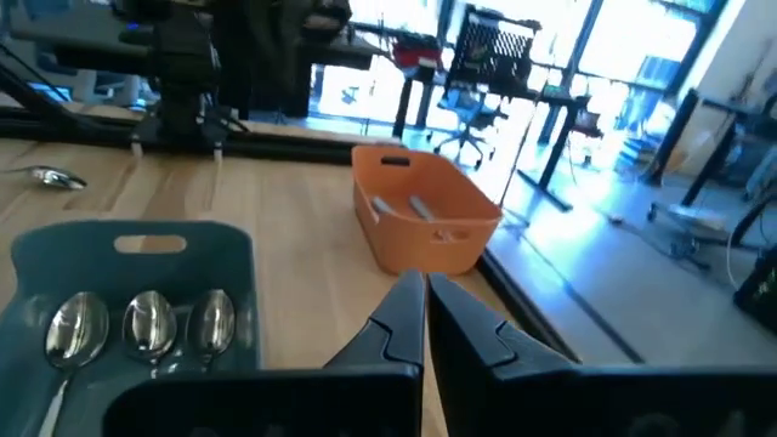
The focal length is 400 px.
Quick one: is the spoon at <149, 328> under 0.02 metres wide? (Y/N)
Answer: N
Estimate the camera's range to the spoon at <149, 328>.
Answer: 0.282 metres
Estimate how far from the lens the orange bin at <438, 244> is.
Answer: 0.411 metres
